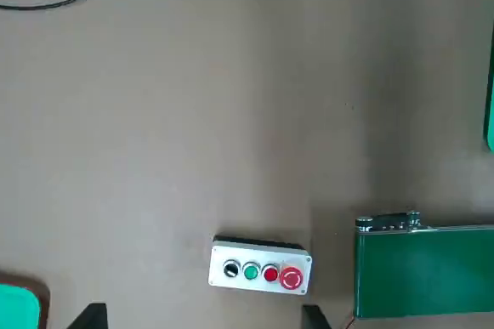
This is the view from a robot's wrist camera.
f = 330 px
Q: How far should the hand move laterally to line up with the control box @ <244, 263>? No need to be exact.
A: Right: 4 centimetres
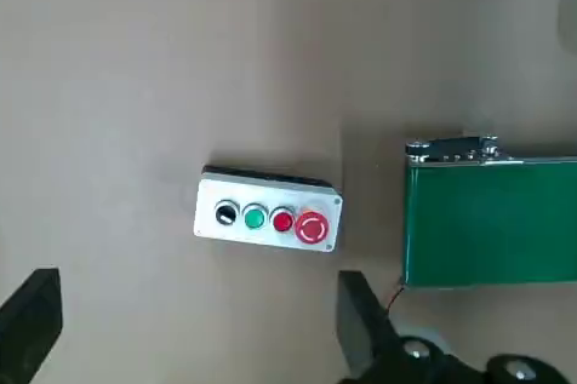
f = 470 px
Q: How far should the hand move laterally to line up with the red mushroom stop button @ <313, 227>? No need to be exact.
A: Right: 10 centimetres
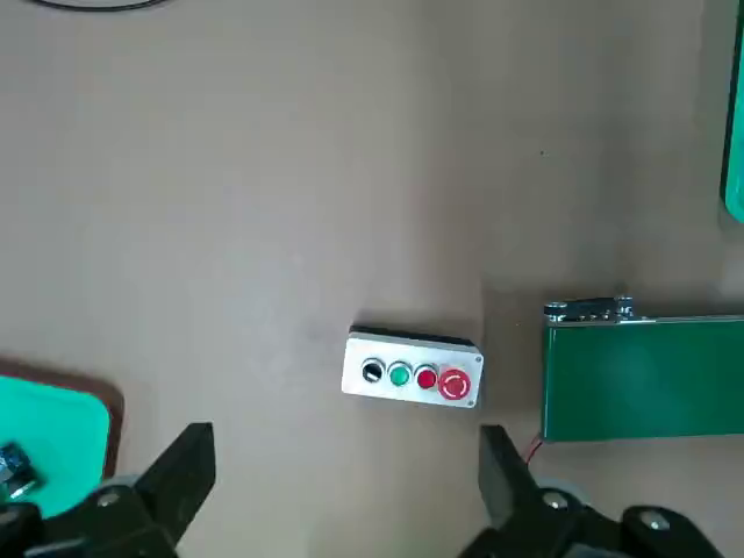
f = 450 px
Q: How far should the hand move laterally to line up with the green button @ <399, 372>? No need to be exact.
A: Right: 3 centimetres
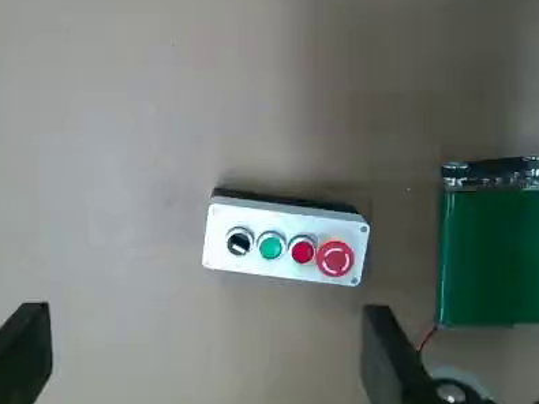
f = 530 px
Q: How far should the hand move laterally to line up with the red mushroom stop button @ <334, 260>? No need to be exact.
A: Right: 10 centimetres
